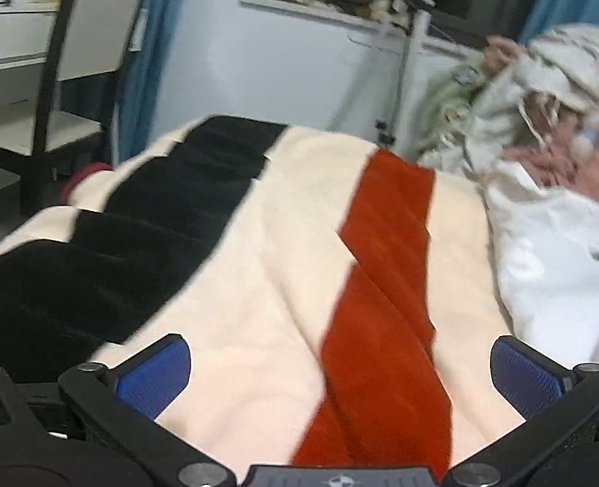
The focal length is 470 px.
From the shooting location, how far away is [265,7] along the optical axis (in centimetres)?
154.8

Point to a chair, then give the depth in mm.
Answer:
(81, 67), 1035 mm

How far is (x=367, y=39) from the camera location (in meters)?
1.50

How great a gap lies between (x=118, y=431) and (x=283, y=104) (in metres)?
1.67

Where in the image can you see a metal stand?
[403,42]

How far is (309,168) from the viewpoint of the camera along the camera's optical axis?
0.49m

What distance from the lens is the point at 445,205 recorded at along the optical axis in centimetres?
50.0

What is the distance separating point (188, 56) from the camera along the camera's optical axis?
1660 mm

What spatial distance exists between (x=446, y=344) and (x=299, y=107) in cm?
146.2

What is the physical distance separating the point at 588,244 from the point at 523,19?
139.3cm

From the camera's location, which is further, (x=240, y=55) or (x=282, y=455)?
(x=240, y=55)

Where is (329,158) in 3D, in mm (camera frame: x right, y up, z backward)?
(33, 95, -523)

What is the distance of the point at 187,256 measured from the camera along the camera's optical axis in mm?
298

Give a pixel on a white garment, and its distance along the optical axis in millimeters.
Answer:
(557, 255), 395 millimeters

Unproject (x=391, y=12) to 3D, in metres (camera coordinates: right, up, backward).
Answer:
(0.261, 0.683, -1.247)

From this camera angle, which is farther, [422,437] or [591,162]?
[591,162]

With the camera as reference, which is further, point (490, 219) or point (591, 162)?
point (591, 162)

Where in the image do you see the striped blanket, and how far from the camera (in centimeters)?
[275,267], 33.0 centimeters

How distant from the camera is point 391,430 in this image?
217 millimetres

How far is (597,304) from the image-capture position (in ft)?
1.12

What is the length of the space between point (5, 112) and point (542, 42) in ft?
5.22
